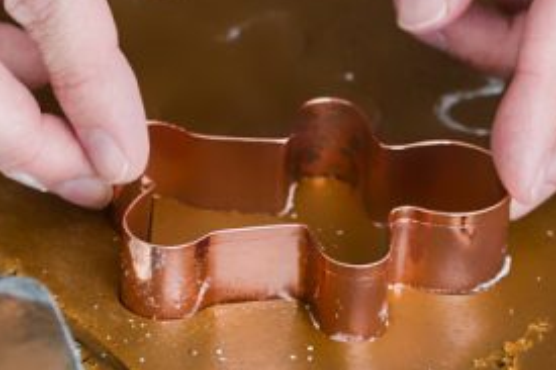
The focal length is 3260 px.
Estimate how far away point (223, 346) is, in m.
0.742
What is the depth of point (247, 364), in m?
0.737
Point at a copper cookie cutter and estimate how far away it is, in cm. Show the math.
Location: (288, 253)
Endpoints: (118, 225), (506, 213)
Size in the image = sqrt((506 - 118)**2 + (225 - 213)**2) = 388 px
Physical size ~ 9.0 cm
Distance = focal length * physical size / size in the image = 3260 * 9.0 / 388 = 75.6 cm
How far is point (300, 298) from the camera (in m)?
0.755
